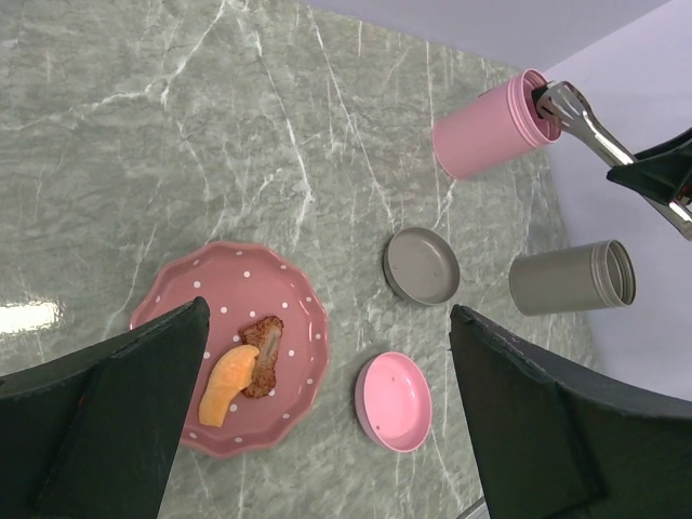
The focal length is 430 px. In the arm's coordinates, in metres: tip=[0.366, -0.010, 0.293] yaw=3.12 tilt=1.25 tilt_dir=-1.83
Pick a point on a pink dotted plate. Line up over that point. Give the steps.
Pink dotted plate: pixel (249, 283)
Spot straight below the gripper: (150, 353)
Error right in the picture ≈ 0.081 m
Error up in the picture ≈ 0.073 m
Picture right, in the arm's axes = (cos(yaw), sin(yaw)) = (cos(3.12), sin(3.12)) = (-1.000, 0.022)
Picture up, in the arm's axes = (-sin(yaw), cos(yaw)) = (-0.022, -1.000)
Move = error right × picture right + error up × picture up = 0.081 × (-1.000, 0.022) + 0.073 × (-0.022, -1.000) = (-0.083, -0.071) m
New position = tip + move = (0.366, -0.010) + (-0.083, -0.071) = (0.283, -0.081) m
Length of the move = √((-0.083)² + (-0.071)²) = 0.109 m
Lined up already (within 0.02 m)? 0.109 ≥ 0.02, so no
